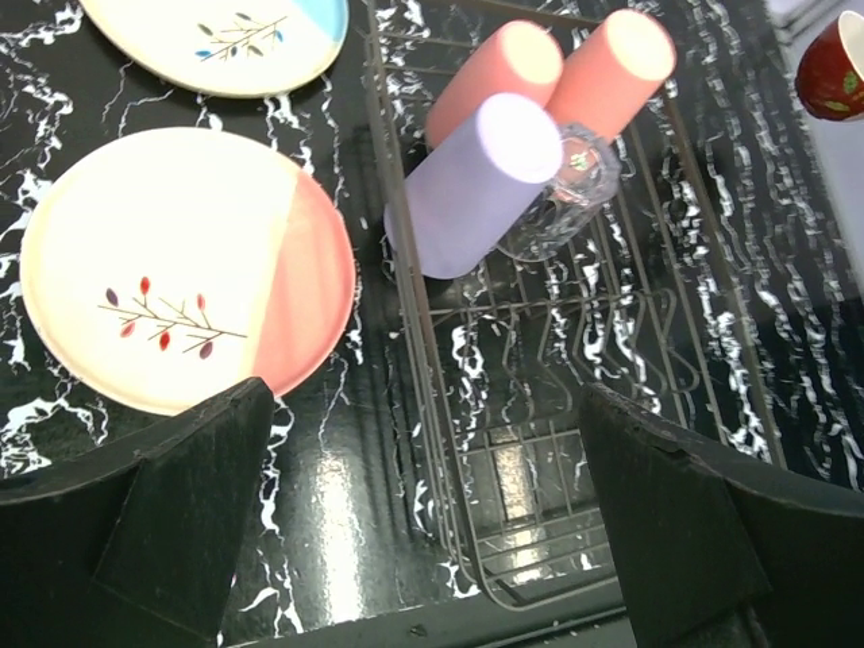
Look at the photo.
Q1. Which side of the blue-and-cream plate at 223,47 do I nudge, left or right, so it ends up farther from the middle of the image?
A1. Right

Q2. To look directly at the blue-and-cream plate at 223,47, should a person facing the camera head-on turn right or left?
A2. Right

